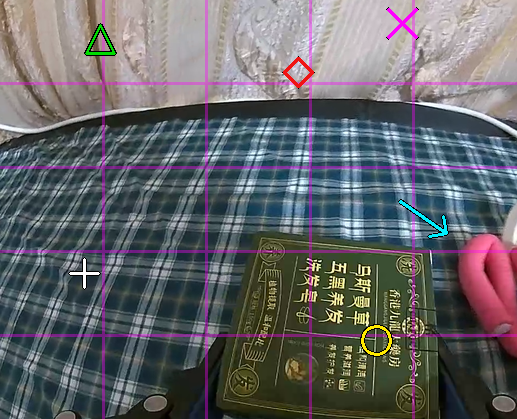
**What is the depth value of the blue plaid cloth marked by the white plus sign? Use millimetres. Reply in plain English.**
The depth is 203 millimeters.

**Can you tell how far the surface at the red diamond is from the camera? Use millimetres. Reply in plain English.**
The camera is 322 millimeters from the surface at the red diamond.

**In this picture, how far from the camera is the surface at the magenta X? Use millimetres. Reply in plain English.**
Close to 249 millimeters.

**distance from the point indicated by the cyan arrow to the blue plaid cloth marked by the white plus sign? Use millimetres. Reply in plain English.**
~244 millimeters

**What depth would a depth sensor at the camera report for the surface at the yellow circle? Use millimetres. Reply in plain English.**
Approximately 87 millimeters.

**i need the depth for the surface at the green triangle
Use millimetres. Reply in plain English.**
Approximately 314 millimeters.

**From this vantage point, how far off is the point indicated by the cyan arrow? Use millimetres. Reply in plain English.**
That's 190 millimeters.

